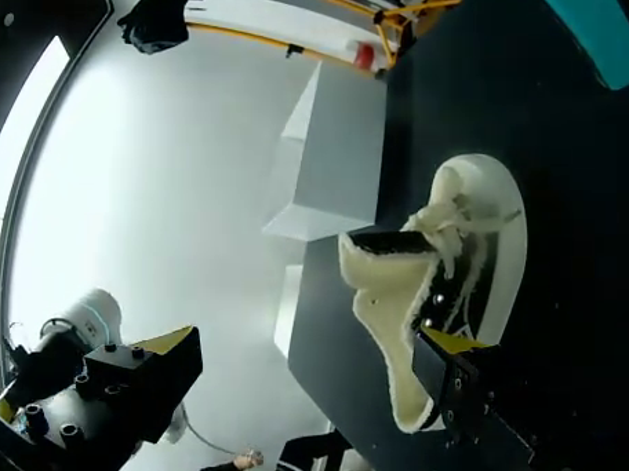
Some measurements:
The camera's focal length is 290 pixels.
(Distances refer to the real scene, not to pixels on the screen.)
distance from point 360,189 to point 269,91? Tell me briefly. Straight-line distance, point 360,189 to point 269,91: 1.579 meters.
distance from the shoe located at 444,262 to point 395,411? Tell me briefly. Straight-line distance, the shoe located at 444,262 to point 395,411: 0.155 meters.
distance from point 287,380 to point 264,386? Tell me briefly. Straight-line distance, point 287,380 to point 264,386: 0.150 meters.
